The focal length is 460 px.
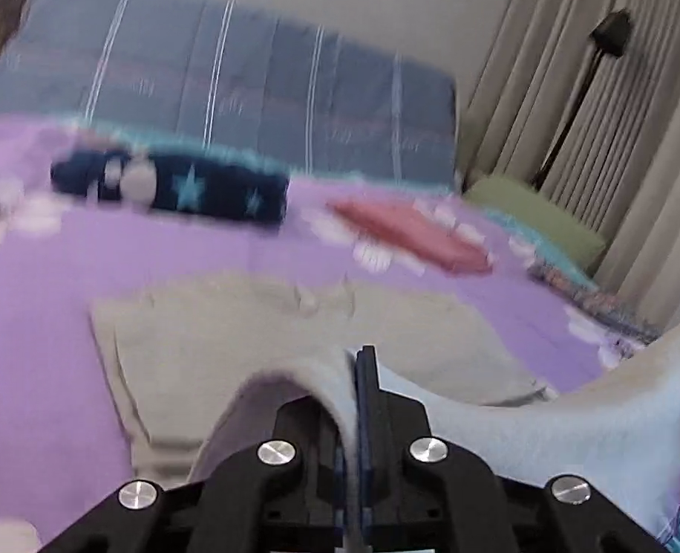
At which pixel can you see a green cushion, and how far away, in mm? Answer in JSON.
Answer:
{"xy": [537, 217], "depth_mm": 1392}

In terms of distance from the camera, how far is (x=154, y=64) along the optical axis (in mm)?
1022

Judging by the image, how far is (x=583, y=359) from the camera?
586 mm

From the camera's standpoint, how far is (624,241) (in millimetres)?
1310

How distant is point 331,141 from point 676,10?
1.280m

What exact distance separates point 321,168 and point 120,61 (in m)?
0.643

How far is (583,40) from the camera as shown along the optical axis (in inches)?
54.83

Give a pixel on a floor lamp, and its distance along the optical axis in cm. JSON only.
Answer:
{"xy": [611, 39], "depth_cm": 111.1}

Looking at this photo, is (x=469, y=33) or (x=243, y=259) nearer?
(x=243, y=259)

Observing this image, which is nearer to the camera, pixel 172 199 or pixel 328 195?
pixel 172 199

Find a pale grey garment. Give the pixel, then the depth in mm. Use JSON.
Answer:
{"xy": [299, 336], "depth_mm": 451}

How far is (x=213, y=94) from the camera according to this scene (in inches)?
43.76

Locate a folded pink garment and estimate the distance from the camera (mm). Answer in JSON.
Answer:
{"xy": [410, 235], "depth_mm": 785}

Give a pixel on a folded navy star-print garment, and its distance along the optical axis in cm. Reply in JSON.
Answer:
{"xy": [180, 191], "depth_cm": 61.0}

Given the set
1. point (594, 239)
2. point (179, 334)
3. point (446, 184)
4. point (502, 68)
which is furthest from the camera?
point (502, 68)

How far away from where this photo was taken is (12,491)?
20.3cm

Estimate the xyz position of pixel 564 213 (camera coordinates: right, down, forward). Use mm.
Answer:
(734, -197, 1358)

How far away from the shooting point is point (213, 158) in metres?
0.638

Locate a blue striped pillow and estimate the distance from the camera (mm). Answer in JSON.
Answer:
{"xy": [240, 91], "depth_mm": 1161}

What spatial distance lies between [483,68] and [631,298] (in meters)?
1.190

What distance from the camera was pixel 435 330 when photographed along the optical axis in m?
0.549

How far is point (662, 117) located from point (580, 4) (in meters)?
0.590

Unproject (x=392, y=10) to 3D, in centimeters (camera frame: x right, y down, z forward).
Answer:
(19.4, -100.3, 151.7)
